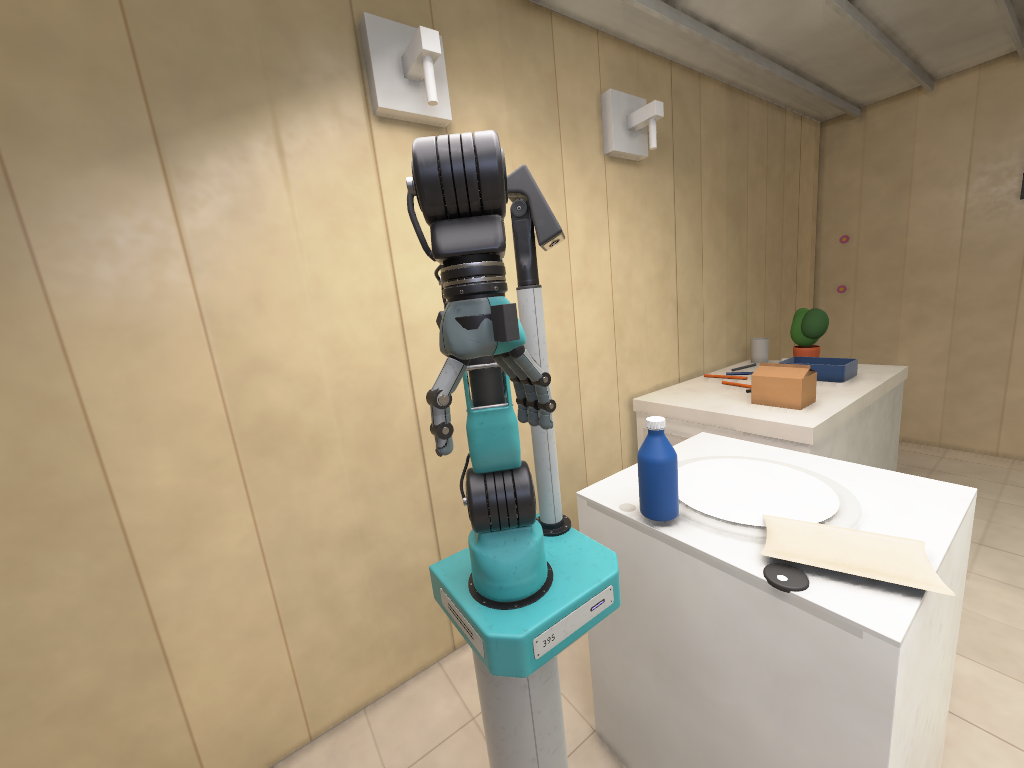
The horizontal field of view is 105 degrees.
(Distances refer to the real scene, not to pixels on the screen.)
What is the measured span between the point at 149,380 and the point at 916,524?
185.5 centimetres

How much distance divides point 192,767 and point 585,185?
8.353 ft

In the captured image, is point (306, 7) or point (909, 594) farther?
point (306, 7)

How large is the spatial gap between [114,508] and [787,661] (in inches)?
62.48

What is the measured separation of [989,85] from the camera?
8.204 ft

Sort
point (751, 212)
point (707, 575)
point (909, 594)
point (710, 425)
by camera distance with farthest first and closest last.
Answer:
point (751, 212) → point (710, 425) → point (707, 575) → point (909, 594)

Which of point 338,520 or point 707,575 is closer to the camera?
point 707,575

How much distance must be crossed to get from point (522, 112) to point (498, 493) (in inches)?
63.18

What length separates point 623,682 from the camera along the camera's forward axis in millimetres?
1127

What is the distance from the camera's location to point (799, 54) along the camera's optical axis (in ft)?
7.153

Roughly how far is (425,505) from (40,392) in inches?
42.80

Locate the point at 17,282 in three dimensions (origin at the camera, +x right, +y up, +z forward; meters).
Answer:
(-1.130, 0.232, 0.898)

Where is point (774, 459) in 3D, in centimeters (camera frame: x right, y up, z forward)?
(80.1, -23.0, 119.9)

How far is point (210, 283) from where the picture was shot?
43.10 inches

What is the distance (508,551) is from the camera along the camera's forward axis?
0.687 metres

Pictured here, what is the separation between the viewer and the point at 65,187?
3.036 ft

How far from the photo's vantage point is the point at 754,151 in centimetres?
266.7

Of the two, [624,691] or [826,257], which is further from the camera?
[826,257]

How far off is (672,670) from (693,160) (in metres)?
2.496

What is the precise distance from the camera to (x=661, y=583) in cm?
93.4

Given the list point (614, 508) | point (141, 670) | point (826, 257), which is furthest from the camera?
point (826, 257)

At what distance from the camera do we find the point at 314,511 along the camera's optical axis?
130.7cm

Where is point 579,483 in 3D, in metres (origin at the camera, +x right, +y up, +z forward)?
(0.346, -0.510, 2.016)
